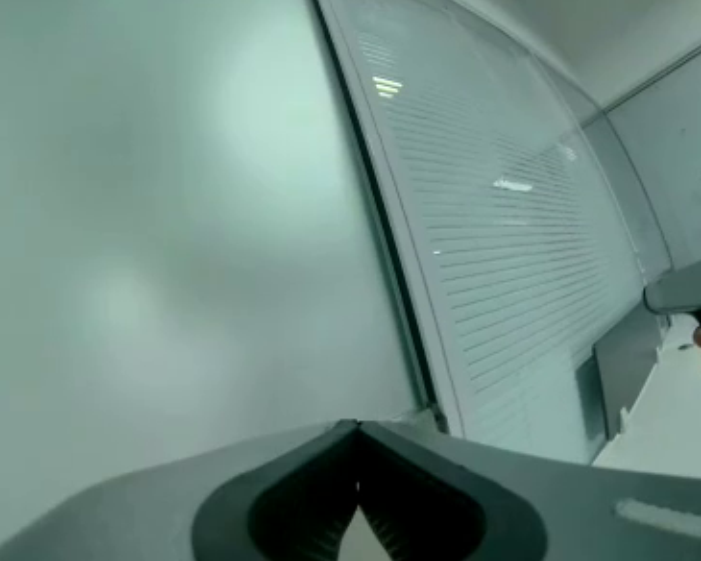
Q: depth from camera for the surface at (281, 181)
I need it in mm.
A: The camera is 364 mm from the surface at (281, 181).
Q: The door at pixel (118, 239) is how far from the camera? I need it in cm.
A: Somewhere near 26.2 cm.
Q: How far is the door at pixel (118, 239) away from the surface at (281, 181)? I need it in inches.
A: About 8.2 in.
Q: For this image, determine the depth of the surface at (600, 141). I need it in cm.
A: The surface at (600, 141) sits about 125.6 cm away.
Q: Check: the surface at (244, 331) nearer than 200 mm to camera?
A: No
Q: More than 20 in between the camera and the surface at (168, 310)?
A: No
